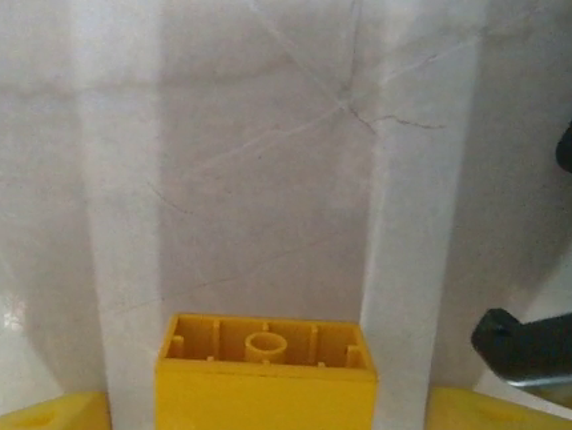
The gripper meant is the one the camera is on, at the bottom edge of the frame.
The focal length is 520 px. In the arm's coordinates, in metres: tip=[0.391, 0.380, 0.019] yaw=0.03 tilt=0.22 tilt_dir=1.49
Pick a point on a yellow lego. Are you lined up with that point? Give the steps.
Yellow lego: pixel (266, 398)
Where the gripper would land: (266, 417)
Gap right in the image: about -0.001 m
Gap up in the image: about 0.014 m
Image right, in the arm's axes = (cos(yaw), sin(yaw)) = (cos(0.03), sin(0.03)) = (1.000, 0.030)
Image up, in the arm's axes = (-sin(yaw), cos(yaw)) = (-0.030, 1.000)
Move = gap right * image right + gap up * image up = -0.001 * (1.000, 0.030) + 0.014 * (-0.030, 1.000) = (-0.001, 0.014) m
New position = tip + move = (0.391, 0.380) + (-0.001, 0.014) = (0.390, 0.394) m
Distance to move = sqrt((-0.001)^2 + 0.014^2) = 0.014 m
Lined up (within 0.02 m)? 0.014 < 0.02, so yes
